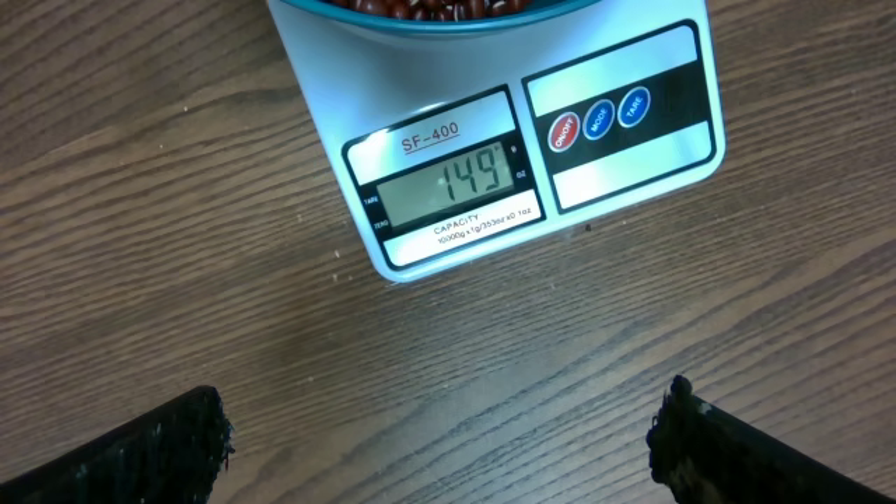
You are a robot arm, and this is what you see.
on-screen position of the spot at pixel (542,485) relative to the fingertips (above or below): below
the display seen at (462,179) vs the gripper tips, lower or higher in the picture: higher
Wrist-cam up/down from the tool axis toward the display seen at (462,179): up
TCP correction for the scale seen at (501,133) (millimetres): right: 21, up: 36
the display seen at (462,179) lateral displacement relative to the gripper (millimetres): right: 6
